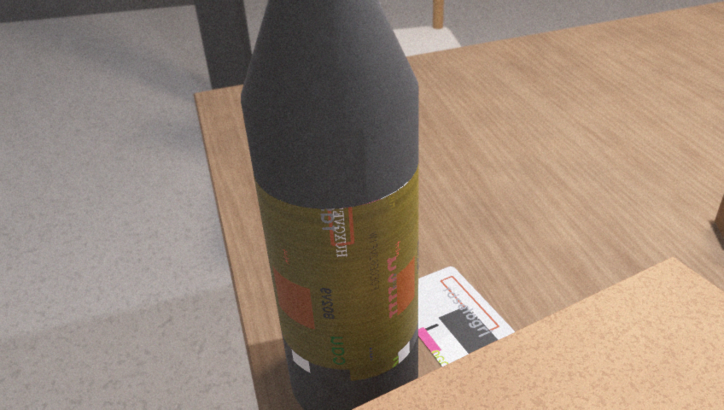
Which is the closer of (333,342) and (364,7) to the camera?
(364,7)

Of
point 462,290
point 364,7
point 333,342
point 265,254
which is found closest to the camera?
point 364,7

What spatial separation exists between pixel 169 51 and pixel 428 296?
2686mm

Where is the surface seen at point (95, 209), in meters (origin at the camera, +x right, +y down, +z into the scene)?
(-0.787, 0.014, 1.923)

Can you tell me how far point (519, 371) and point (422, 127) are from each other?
0.345 metres

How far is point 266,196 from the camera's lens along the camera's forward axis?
0.283 meters

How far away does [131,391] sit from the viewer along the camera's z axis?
1.380 m

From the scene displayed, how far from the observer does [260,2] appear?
3.325 metres

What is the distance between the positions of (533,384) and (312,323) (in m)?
0.108

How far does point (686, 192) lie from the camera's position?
1.692 feet

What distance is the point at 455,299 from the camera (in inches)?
17.02

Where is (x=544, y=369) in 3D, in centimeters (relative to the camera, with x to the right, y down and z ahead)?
(8.7, 7.8, 31.1)

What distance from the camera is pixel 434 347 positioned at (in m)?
0.400

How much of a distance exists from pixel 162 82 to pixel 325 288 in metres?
2.498

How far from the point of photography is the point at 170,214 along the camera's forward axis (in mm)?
1884

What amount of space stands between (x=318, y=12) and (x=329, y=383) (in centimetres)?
19.1

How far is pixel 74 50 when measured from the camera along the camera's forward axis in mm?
2924

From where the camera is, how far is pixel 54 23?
3.223 m

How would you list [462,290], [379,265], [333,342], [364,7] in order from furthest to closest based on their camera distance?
[462,290], [333,342], [379,265], [364,7]

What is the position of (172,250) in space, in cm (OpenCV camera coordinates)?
(-51.1, 12.3, 175.2)

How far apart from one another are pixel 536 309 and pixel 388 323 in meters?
0.144

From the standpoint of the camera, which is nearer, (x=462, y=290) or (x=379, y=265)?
(x=379, y=265)

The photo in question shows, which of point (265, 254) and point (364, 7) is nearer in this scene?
point (364, 7)
